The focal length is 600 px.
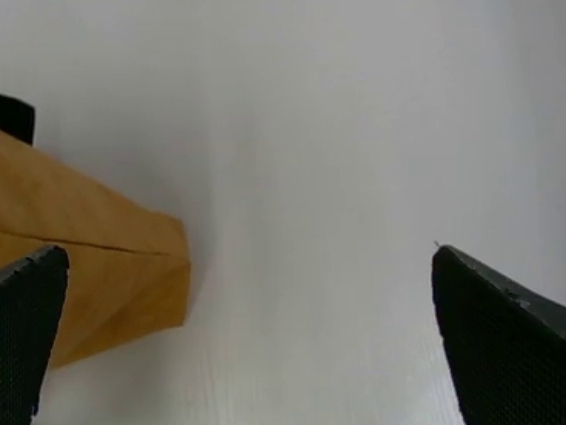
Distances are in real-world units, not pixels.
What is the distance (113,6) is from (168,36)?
0.252 feet

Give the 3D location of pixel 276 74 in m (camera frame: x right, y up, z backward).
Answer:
(-0.007, 0.139, -0.600)

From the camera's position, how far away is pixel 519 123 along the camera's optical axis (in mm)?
564

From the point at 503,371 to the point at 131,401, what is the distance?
1.587ft

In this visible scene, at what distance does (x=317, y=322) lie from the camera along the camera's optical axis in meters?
0.54

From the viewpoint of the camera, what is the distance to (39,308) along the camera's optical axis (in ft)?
0.43

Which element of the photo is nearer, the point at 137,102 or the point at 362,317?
the point at 362,317

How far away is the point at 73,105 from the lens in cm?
61.4

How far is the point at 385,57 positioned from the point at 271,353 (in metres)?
0.30

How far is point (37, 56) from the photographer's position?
2.079 feet

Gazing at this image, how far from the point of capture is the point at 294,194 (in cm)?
57.0

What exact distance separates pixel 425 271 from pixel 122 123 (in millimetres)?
328

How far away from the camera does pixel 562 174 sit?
0.55 metres

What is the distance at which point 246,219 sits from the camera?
568 mm

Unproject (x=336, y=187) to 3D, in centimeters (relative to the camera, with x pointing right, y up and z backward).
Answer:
(4.9, 2.4, -56.7)

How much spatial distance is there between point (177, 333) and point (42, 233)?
255 millimetres

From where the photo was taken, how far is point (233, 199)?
574 millimetres

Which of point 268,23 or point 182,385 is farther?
point 268,23

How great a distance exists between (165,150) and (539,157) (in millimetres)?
353

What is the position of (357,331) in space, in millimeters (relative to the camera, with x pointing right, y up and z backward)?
(64, -103, -536)
